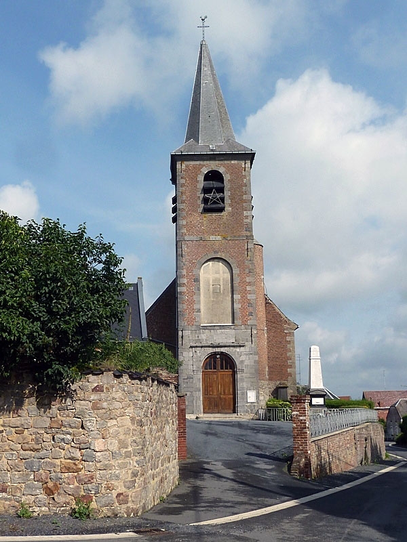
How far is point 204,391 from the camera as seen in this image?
98.5ft

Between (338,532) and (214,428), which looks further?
(214,428)

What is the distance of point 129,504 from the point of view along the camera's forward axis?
973cm

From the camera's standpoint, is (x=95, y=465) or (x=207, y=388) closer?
(x=95, y=465)

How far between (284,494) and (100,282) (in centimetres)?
659

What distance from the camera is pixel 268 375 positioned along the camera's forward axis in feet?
108

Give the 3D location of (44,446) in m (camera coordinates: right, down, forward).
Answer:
(-2.57, 2.84, 9.57)

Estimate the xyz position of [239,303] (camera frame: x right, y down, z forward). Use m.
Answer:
(1.84, 1.66, 30.56)

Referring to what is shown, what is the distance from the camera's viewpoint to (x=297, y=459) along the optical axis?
1553 centimetres

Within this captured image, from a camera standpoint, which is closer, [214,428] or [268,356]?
[214,428]

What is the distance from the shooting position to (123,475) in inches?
383

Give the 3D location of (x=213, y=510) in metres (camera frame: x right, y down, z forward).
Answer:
(0.18, 4.47, 11.04)

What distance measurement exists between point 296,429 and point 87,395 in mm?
7599

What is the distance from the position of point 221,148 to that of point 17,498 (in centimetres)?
2575

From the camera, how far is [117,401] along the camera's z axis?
9805 mm

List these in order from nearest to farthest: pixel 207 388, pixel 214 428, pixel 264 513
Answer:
pixel 264 513
pixel 214 428
pixel 207 388

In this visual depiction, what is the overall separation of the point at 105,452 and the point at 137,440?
0.65 metres

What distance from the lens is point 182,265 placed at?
101ft

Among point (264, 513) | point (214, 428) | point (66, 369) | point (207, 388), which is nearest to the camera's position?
point (66, 369)

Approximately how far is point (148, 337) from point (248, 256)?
6896 mm

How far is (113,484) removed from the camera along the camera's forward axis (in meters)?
9.60

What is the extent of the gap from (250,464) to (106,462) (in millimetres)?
7682

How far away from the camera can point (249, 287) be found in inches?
1208
